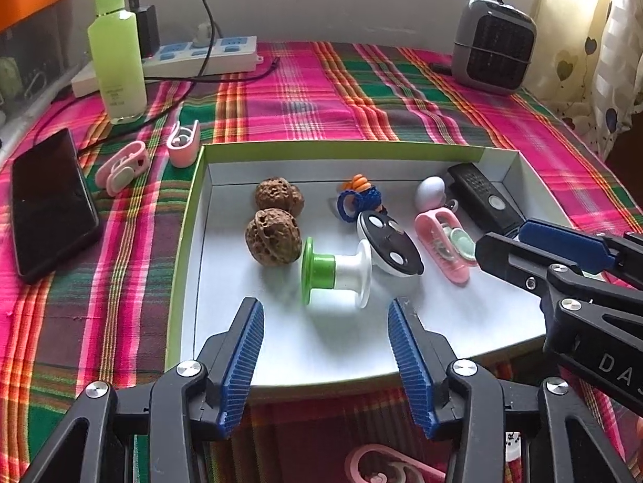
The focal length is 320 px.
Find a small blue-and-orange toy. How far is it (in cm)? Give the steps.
Location: (360, 198)
Endpoints: (336, 206), (377, 189)
Span in the image = √((377 − 336)² + (206 − 189)²) = 44 px
Actual span ≈ 2.8 cm
Distance from the camera = focal length × actual span ÷ span in the image = 320 × 2.8 ÷ 44 = 20.4 cm
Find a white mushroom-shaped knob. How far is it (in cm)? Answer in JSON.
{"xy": [431, 190], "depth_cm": 20.0}
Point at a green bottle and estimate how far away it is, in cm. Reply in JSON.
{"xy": [115, 50], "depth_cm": 21.7}
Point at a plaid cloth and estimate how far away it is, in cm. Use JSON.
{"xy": [352, 108], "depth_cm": 30.0}
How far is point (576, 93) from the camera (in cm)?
54.9
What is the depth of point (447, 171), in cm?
23.5
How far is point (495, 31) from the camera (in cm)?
32.6
